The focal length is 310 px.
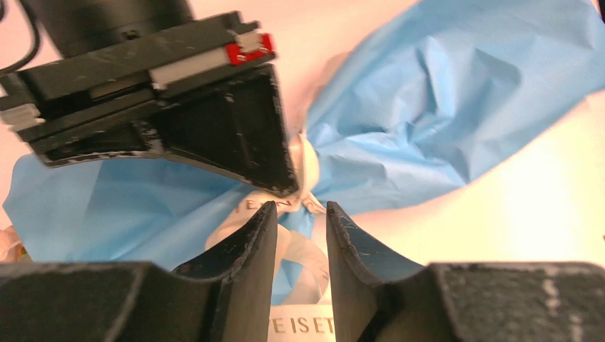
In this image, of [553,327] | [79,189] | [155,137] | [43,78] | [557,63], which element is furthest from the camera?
[79,189]

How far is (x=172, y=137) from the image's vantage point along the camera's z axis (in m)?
0.140

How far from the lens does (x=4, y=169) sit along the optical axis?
0.369 meters

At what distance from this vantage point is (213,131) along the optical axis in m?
0.148

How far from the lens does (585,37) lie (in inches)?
7.66

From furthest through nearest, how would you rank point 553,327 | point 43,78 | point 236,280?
point 43,78 → point 236,280 → point 553,327

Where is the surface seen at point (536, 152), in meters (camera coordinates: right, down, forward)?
(0.166, -0.015, 0.218)

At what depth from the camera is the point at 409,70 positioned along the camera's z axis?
205mm

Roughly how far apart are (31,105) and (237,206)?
0.114m

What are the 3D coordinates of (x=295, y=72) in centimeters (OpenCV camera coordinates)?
(-0.8, -9.3, 28.3)

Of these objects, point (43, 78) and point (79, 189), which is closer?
point (43, 78)

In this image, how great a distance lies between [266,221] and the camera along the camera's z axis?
0.377 ft

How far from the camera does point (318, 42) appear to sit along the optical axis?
28.2cm

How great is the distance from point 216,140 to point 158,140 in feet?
0.087

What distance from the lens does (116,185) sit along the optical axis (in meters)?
0.224

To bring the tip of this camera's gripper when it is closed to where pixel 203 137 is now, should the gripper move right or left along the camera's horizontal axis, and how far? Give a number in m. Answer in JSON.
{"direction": "left", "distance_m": 0.047}

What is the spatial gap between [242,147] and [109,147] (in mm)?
58

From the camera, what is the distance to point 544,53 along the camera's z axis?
197 millimetres

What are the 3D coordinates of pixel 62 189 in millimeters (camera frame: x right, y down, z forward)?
(-177, 12, 222)

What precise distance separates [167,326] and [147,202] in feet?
0.679

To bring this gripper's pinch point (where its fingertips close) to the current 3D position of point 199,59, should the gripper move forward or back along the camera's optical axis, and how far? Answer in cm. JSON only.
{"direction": "back", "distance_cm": 3.3}

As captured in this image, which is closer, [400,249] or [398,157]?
[398,157]

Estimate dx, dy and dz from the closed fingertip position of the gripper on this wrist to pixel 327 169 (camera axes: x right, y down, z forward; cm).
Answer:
(1.7, -2.0, 5.4)

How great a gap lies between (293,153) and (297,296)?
100 mm

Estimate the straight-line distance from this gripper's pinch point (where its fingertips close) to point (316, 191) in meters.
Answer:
0.060

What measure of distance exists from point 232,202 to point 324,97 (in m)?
0.093

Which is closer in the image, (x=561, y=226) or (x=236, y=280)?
(x=236, y=280)
